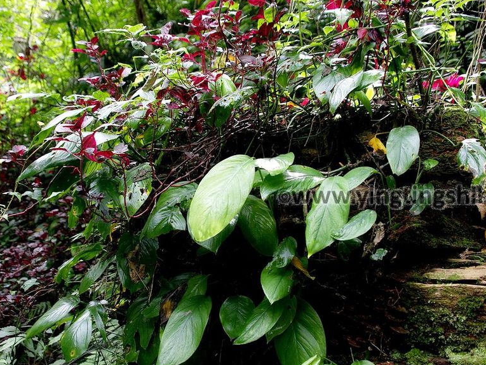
[request] Given the large green heart-shaped leaf at x=220, y=196 and the leaf with hole at x=53, y=315, return the one farther from the camera. Tell me briefly.
[reply] That would be the leaf with hole.
[request] How long is the large green heart-shaped leaf at x=220, y=196 physically? Roughly is fine. Tell me briefly.
[reply] I'd say 18 cm.
